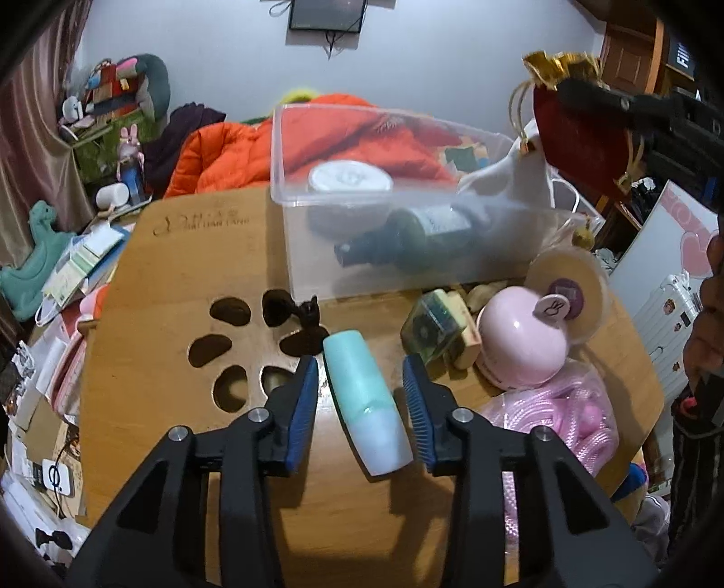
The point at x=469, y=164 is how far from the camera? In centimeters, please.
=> 27.7 centimeters
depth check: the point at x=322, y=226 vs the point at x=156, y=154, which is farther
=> the point at x=156, y=154
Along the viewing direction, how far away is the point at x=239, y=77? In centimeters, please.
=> 113.5 centimeters
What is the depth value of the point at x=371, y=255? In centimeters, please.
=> 13.7 centimeters
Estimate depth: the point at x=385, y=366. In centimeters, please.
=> 14.4 centimeters
